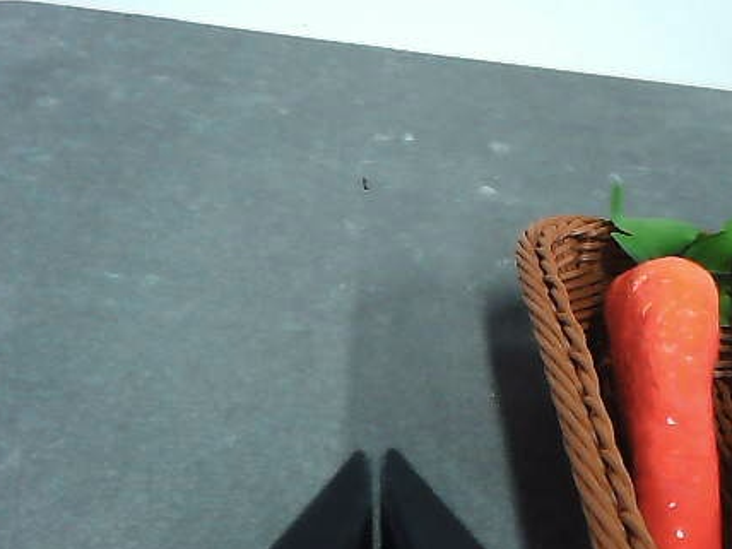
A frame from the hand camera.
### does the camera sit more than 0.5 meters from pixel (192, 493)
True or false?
False

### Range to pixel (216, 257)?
0.391 meters

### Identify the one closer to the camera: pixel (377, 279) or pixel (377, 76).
Pixel (377, 279)

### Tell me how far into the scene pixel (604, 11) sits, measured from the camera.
0.700 meters

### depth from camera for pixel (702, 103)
0.704 meters

